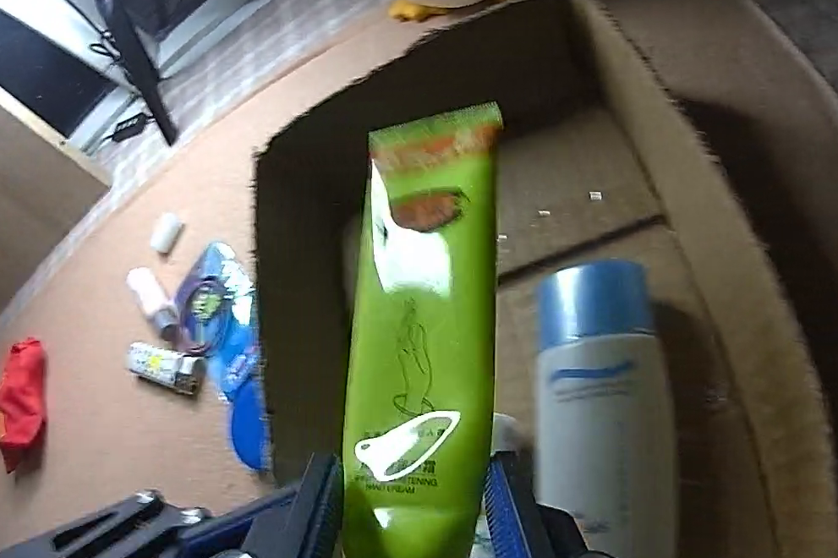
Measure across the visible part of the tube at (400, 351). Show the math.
Physical span ~ 3.8 cm
Opposite edges: (350, 349), (493, 357)
Span in the image = sqrt((493 - 350)**2 + (357 - 349)**2) = 143 px
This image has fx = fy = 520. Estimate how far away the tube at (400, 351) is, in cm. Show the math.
Depth = focal length * physical span / span in the image = 520 * 3.8 / 143 = 13.8 cm
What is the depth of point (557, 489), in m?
0.158
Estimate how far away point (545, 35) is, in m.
0.201
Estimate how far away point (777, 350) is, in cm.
12.3
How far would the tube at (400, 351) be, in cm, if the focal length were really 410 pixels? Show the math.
Depth = focal length * physical span / span in the image = 410 * 3.8 / 143 = 10.9 cm
